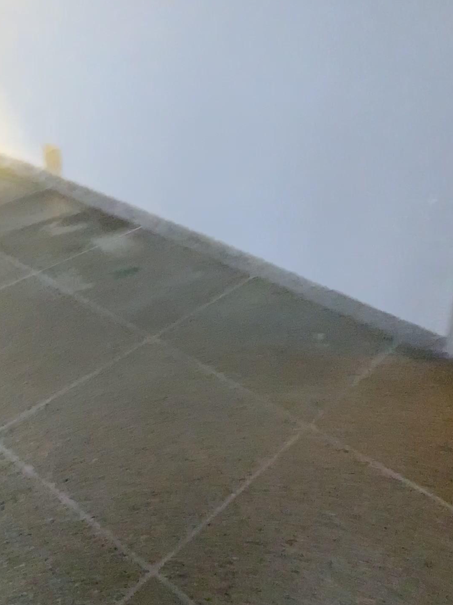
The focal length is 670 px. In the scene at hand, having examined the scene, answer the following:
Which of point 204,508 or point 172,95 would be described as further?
point 172,95

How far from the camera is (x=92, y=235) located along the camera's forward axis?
3.14 m

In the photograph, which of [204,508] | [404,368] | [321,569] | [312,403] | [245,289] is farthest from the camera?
[245,289]

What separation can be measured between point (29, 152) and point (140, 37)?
113 cm

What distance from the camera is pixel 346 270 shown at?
259 centimetres

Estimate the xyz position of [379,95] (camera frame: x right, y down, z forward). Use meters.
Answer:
(0.50, -0.69, 2.21)

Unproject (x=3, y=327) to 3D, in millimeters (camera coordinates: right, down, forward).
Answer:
(-818, 91, 2489)

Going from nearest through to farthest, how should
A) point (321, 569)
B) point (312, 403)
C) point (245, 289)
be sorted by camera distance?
point (321, 569) < point (312, 403) < point (245, 289)

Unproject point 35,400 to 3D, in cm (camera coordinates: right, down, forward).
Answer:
(-61, 31, 215)

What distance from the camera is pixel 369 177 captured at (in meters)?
2.36

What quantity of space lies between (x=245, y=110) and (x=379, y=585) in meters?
1.74

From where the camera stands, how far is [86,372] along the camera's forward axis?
2288mm

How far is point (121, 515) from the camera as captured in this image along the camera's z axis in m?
1.79

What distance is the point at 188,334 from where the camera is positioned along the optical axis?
2.50 meters

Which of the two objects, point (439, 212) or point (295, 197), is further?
point (295, 197)

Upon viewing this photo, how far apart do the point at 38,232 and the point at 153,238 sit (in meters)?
0.54

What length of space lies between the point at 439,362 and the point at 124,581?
1.34 meters

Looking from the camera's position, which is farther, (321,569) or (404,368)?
(404,368)

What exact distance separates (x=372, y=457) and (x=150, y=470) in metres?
0.65

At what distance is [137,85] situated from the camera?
9.55 ft

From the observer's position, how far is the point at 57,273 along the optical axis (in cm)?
284

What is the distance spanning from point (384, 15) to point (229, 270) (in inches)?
47.7

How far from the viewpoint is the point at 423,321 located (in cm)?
244
